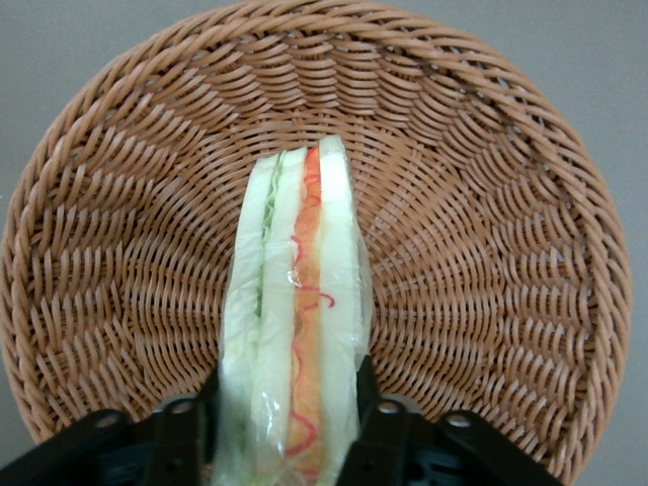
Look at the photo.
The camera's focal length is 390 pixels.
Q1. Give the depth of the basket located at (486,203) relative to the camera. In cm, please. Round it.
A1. 21 cm

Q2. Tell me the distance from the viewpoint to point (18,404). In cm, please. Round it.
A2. 19 cm

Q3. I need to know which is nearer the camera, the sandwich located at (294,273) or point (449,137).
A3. The sandwich located at (294,273)

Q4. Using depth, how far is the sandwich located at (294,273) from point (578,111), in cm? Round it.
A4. 19 cm

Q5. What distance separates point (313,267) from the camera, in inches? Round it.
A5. 6 in

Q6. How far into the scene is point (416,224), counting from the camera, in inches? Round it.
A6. 8 in

